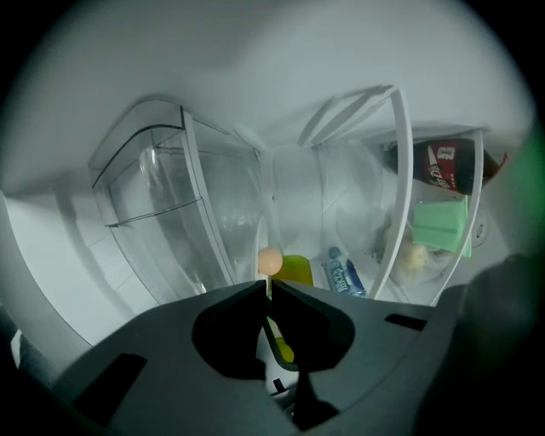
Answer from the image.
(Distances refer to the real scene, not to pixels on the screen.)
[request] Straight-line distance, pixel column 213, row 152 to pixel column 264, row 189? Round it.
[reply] 8 inches.
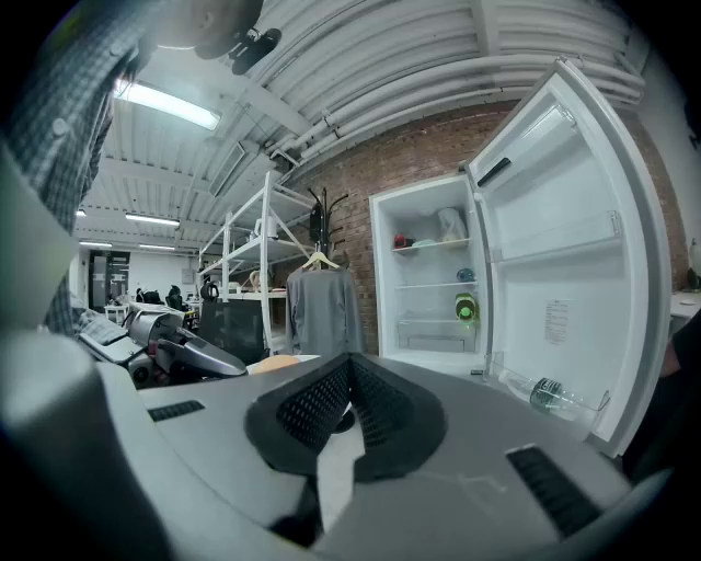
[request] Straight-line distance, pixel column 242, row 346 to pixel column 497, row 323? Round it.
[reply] 55 inches.
